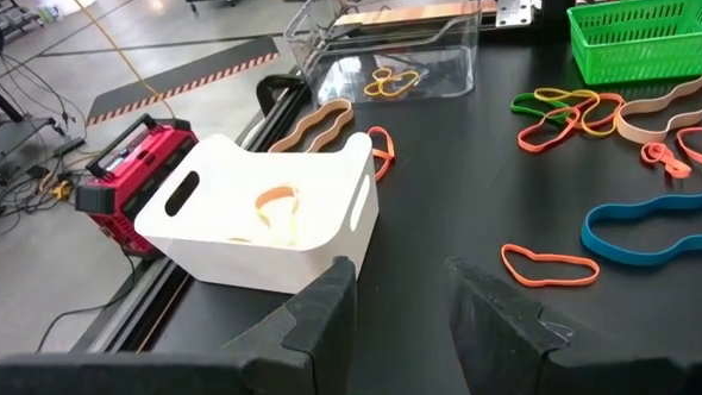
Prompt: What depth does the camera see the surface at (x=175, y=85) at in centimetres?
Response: about 296.7 cm

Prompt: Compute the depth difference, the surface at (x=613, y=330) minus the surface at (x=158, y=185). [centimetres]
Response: about -133.3 cm

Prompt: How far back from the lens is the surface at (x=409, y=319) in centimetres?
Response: about 30.4 cm

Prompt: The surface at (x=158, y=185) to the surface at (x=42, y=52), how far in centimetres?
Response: about 398.8 cm

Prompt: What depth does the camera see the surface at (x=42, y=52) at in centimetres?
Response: about 427.6 cm

